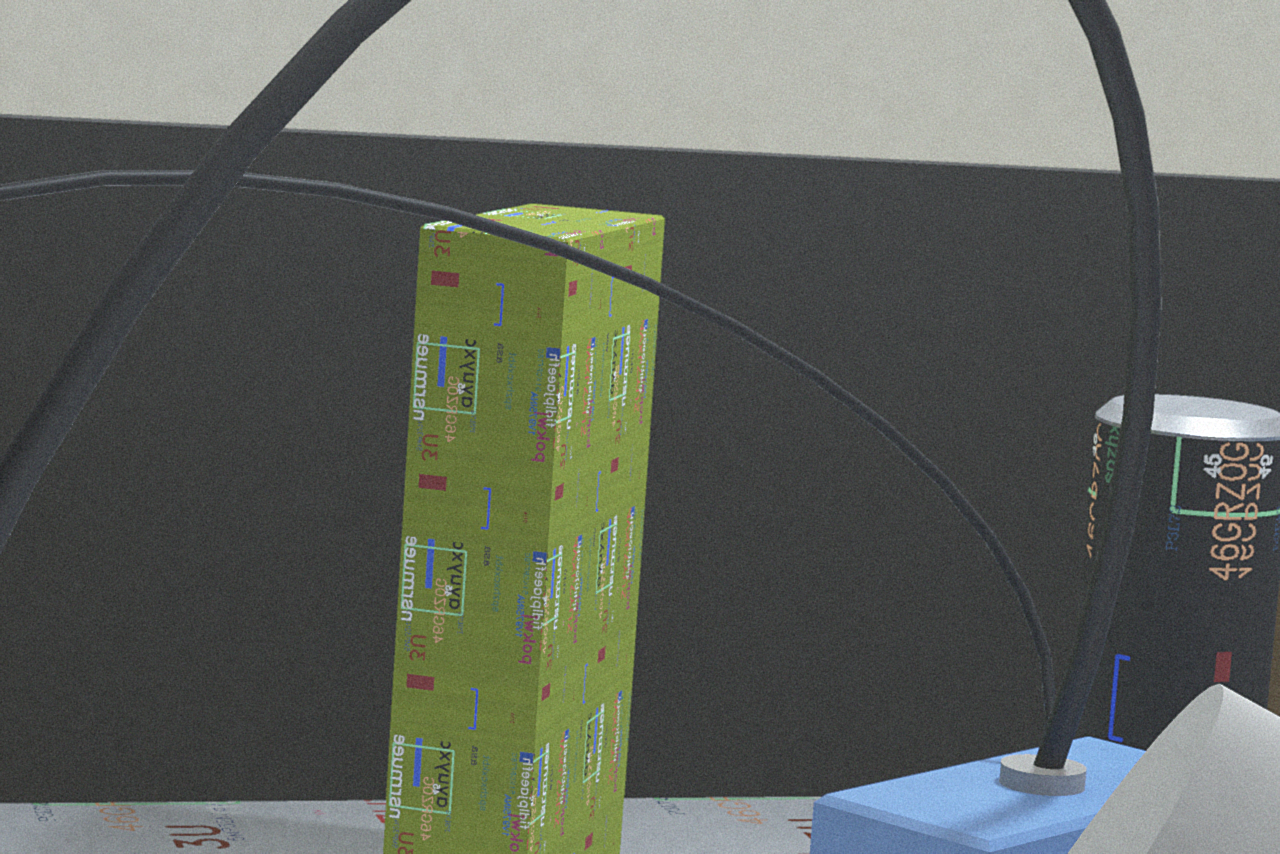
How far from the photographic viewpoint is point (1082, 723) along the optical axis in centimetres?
92.0

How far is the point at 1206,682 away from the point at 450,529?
0.697 ft

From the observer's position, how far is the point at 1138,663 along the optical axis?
0.905m

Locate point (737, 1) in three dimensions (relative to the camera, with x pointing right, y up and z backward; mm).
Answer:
(100, 436, -3489)

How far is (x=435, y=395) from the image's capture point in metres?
0.830

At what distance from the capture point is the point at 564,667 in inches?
33.59

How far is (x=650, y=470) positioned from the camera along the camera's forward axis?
135.9 cm

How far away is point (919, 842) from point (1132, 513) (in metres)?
0.093

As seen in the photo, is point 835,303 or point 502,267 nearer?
point 502,267

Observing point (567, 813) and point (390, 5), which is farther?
point (567, 813)

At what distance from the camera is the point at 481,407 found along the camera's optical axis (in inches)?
32.57

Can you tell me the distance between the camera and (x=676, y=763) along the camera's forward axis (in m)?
1.382

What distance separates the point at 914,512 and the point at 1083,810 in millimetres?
600

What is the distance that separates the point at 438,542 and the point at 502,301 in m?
0.062

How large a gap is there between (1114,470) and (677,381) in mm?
570

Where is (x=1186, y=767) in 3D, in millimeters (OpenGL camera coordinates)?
(43, -27, -268)

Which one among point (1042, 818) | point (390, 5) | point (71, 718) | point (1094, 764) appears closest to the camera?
point (390, 5)

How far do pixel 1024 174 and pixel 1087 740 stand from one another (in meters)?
0.549

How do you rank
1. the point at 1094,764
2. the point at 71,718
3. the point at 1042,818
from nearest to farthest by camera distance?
the point at 1042,818 < the point at 1094,764 < the point at 71,718

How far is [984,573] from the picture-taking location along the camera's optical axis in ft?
4.621

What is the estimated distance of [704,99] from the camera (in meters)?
3.488

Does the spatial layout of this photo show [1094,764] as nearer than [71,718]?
Yes

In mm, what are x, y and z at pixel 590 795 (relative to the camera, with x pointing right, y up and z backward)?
(-13, -96, -891)
